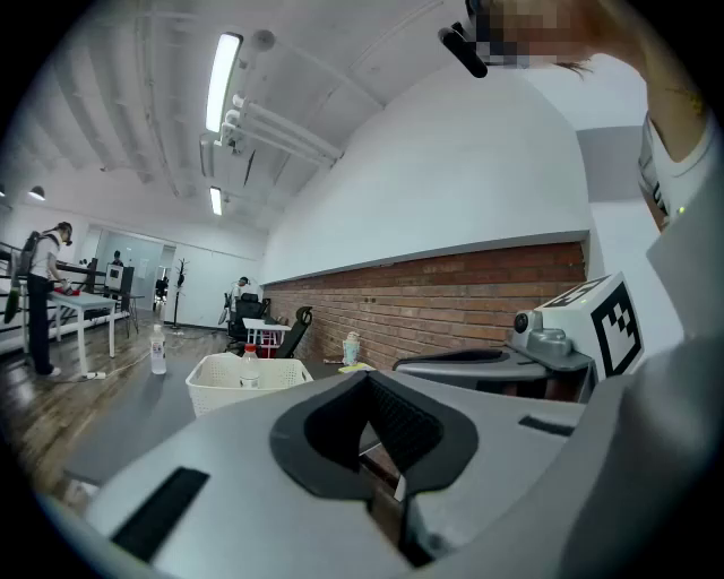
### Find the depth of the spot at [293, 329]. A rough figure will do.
159 centimetres

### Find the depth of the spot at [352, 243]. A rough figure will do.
121 centimetres

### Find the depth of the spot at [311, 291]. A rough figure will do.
192 centimetres

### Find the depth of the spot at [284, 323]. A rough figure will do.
240 centimetres

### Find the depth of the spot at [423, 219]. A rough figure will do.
79 centimetres

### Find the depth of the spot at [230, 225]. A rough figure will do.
400 centimetres

